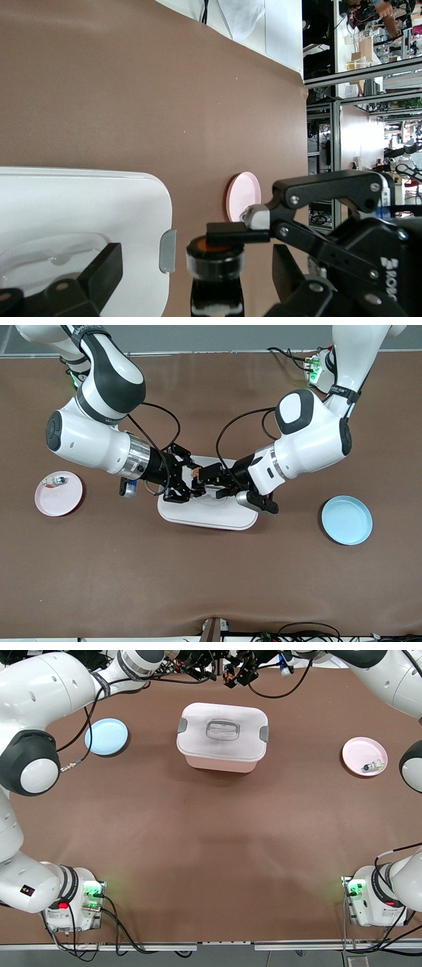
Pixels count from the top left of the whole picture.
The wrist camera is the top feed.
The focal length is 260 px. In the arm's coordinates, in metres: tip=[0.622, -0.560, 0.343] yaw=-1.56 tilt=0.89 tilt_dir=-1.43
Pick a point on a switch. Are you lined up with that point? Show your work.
Switch: pixel (214, 256)
Where the gripper would land, going straight down: (72, 220)
Error right in the image ≈ 0.016 m
Error up in the image ≈ -0.003 m
Image right, in the arm's axes = (cos(yaw), sin(yaw)) = (cos(-1.56), sin(-1.56)) = (0.011, -1.000)
Image up, in the arm's axes = (-sin(yaw), cos(yaw)) = (1.000, 0.011)
Move = error right * image right + error up * image up = 0.016 * (0.011, -1.000) + (-0.003) * (1.000, 0.011) = (-0.003, -0.016) m
New position = tip + move = (0.622, -0.560) + (-0.003, -0.016) = (0.619, -0.576) m
Length of the move = sqrt((-0.003)^2 + (-0.016)^2) = 0.016 m
Lined up (within 0.02 m)? 0.016 < 0.02, so yes
